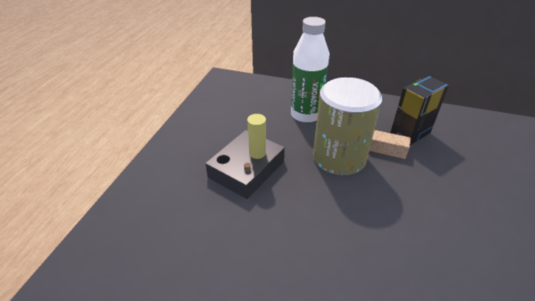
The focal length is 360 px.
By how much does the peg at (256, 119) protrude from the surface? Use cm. 6
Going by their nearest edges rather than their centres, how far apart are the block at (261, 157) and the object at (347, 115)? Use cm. 4
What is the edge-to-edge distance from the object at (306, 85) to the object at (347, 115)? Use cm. 5
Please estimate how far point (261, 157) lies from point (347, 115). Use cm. 12
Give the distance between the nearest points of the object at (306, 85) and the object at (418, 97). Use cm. 11
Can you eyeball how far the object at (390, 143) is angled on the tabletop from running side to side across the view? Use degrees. 20
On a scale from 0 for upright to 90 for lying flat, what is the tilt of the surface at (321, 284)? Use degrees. 90
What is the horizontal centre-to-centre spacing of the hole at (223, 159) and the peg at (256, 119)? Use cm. 5
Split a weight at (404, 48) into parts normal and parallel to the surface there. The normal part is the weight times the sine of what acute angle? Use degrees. 0
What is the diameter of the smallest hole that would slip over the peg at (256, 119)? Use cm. 2
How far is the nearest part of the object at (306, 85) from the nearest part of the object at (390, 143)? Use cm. 9
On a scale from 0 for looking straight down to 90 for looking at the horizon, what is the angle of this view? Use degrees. 48
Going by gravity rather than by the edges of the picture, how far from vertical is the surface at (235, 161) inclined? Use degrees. 90
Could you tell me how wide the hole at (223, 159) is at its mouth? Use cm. 2
